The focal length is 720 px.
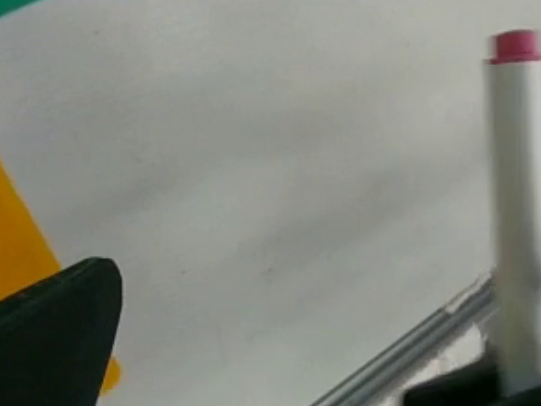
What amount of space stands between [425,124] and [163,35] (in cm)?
19.3

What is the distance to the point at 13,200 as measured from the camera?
0.923ft

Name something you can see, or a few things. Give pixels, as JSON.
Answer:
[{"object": "marker", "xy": [517, 220]}]

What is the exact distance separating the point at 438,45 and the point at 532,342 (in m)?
0.277

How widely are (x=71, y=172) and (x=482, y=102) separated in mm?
282

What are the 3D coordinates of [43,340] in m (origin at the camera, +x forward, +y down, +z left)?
(0.119, 0.022, 0.035)

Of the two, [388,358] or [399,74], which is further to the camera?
[388,358]

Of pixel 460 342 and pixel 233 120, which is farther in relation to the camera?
pixel 460 342

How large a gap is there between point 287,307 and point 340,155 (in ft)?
0.298

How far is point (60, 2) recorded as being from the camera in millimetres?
264

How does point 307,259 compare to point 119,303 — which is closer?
point 119,303

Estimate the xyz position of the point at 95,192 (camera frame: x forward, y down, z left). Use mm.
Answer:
(303, -4, 70)

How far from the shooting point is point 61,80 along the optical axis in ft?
0.905

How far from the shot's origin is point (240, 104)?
1.097 feet

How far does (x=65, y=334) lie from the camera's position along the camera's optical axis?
12.7 cm

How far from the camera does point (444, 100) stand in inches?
17.12

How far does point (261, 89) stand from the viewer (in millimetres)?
338

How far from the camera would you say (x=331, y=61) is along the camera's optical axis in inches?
14.21
